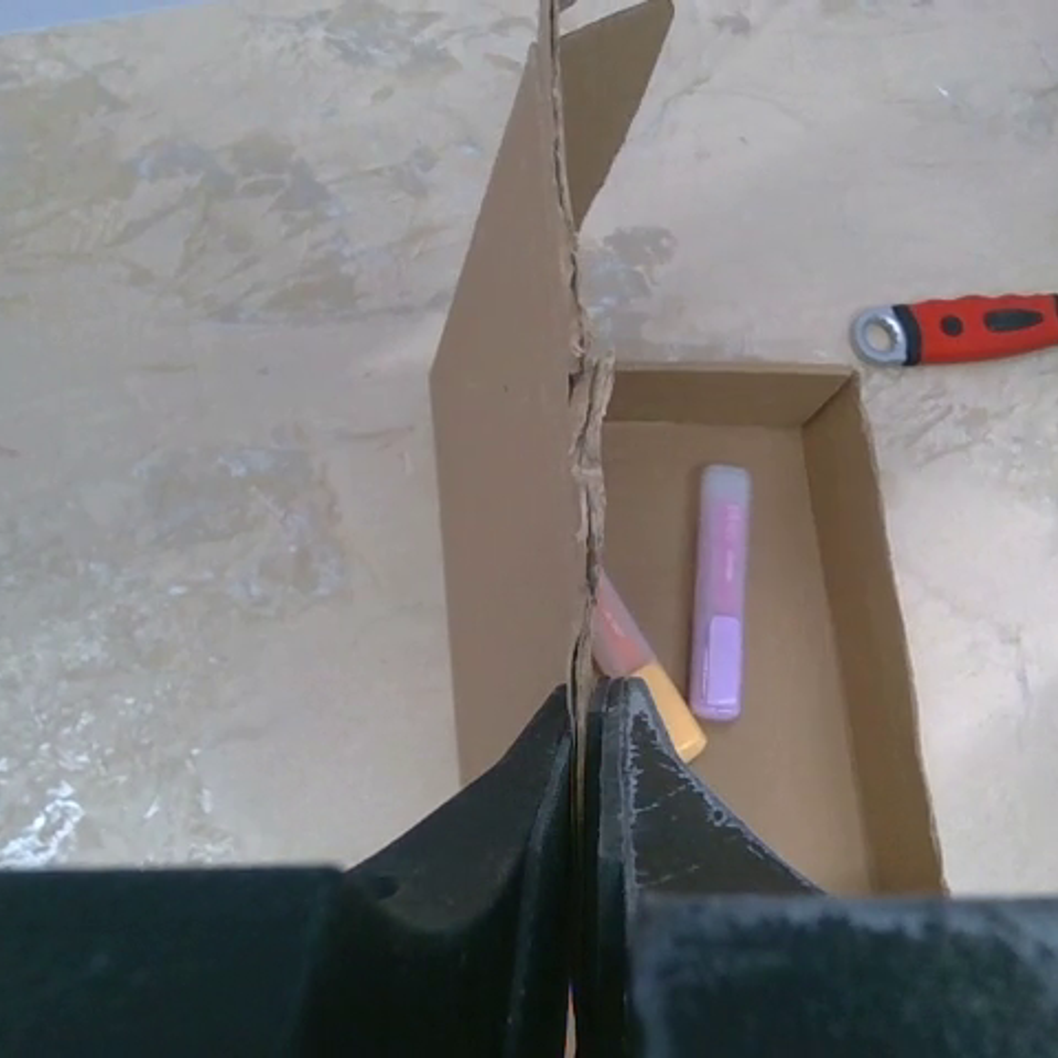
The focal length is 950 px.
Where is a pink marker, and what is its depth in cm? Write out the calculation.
Position in the image: (726, 479)
Endpoints: (714, 720), (725, 466)
Apparent span = √((725 - 714)² + (720 - 466)²) = 254 px
Real span ≈ 11.7 cm
Distance from the camera = focal length · real span / apparent span = 950 · 11.7 / 254 = 43.8 cm
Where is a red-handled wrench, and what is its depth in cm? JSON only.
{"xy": [973, 329], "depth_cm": 51.2}
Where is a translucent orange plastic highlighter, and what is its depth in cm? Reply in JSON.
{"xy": [622, 651], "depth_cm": 40.5}
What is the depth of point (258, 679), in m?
0.382
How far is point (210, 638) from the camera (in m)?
0.381
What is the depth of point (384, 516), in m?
0.413
